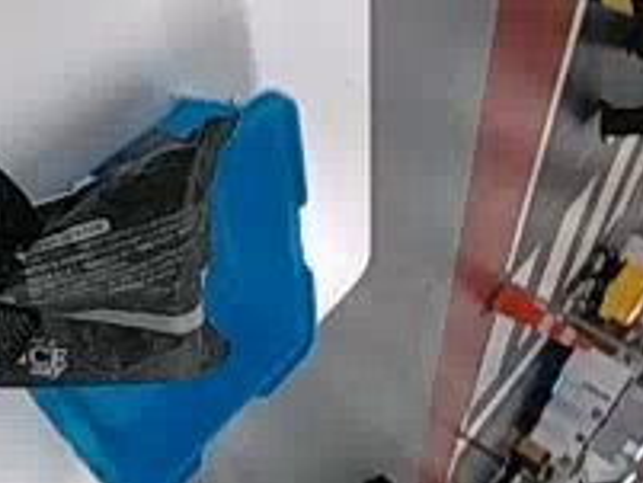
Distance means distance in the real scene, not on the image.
- The spot at (209, 308) to the spot at (407, 407), how far? Use a full sentence.
- From the spot at (209, 308) to the spot at (407, 407) it is 4.217 metres.
- how far away is the spot at (407, 407) from the camera in this shot
Use a full sentence.
- The distance from the camera to the spot at (407, 407) is 4.666 metres.
- what is distance of the spot at (209, 308) to the camera
Use a full sentence.
- The range from the camera to the spot at (209, 308) is 0.639 metres.
